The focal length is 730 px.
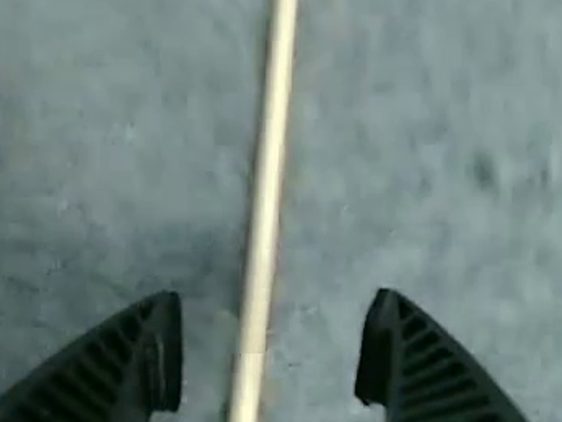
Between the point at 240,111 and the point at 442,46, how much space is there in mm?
57

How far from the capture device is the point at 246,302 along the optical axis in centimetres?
18.2

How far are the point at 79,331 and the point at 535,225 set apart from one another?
116 mm

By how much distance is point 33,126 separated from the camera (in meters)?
0.206

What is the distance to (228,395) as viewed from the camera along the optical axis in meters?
0.179

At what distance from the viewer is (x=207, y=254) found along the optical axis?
190mm

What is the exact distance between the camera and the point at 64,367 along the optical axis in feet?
0.327

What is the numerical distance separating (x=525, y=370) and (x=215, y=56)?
0.370ft

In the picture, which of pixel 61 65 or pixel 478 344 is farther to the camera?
pixel 61 65

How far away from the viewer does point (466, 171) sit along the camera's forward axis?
188 mm

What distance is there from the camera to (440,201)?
0.187 meters

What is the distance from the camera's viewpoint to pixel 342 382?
17.8 centimetres

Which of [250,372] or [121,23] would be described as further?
[121,23]

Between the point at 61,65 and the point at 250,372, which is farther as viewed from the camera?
the point at 61,65

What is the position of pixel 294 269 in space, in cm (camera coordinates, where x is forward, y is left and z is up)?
(18.6, -0.3, -1.5)

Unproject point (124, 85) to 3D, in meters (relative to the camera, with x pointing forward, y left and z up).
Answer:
(0.206, 0.045, 0.036)

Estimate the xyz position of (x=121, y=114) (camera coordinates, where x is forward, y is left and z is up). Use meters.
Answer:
(0.203, 0.045, 0.027)

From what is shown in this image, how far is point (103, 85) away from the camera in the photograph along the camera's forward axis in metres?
0.207

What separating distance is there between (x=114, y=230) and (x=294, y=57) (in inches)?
2.69

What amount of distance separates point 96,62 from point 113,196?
1.64 inches

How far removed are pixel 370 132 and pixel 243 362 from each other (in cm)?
6.8
